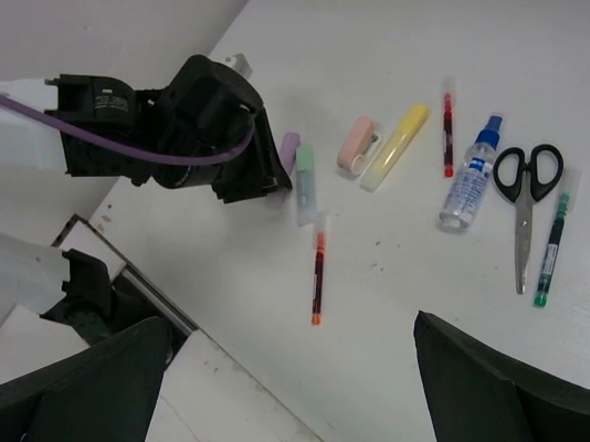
Question: If the photo were rotated 180 degrees, which side of the blue-capped bottle at <470, 177> would the red pen at <318, 271> be on, right or left?
Answer: right

Question: If this photo were printed on thin paper and viewed through the back against a light, would the red pen at <318, 271> appear to the left or right of the blue-capped bottle at <470, 177>?
Answer: right

Question: In image pixels, stepping by dx = x of the dark pen at <549, 254> minus x of the yellow stick at <396, 146> moves you which way, left or right?
Answer: right

Question: If the items were numbered upward starting from the bottom of the picture, which of the dark pen at <549, 254> or the yellow stick at <396, 146> gets the larger number?
Answer: the yellow stick

Question: If the robot shifts sideways to the camera's right, does it go toward or away from the yellow stick at <396, 146>?
Answer: toward

